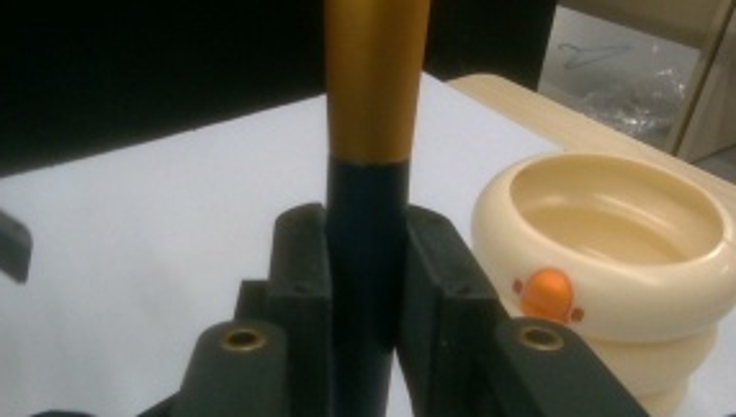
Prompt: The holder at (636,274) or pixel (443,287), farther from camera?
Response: My answer is the holder at (636,274).

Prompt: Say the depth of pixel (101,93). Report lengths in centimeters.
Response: Around 68.0 cm.

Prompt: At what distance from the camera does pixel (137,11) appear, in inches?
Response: Close to 25.9 in.

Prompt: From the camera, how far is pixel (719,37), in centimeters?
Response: Estimated at 144.4 cm.

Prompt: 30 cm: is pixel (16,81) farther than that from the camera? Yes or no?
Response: Yes.

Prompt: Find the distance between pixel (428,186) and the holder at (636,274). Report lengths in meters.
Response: That's roughly 0.227 m.

